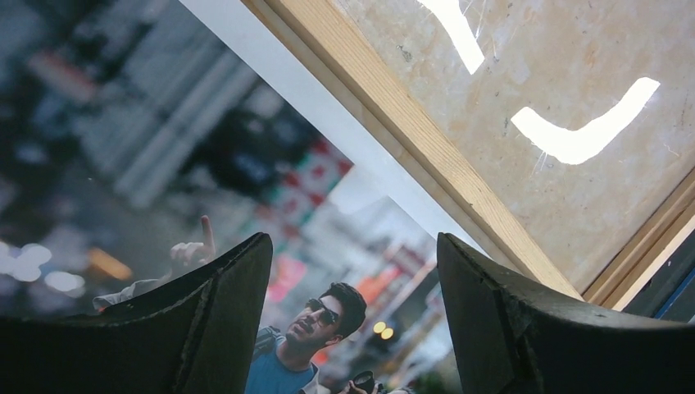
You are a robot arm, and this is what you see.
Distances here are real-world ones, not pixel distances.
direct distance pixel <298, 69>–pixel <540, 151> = 16.8 centimetres
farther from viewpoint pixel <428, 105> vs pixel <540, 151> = Pixel <540, 151>
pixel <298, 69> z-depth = 16.1 centimetres
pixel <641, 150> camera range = 26.9 centimetres
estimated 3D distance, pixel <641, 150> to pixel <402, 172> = 20.8 centimetres
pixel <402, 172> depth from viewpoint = 19.7 centimetres
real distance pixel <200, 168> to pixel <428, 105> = 12.1 centimetres
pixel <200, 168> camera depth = 15.9 centimetres
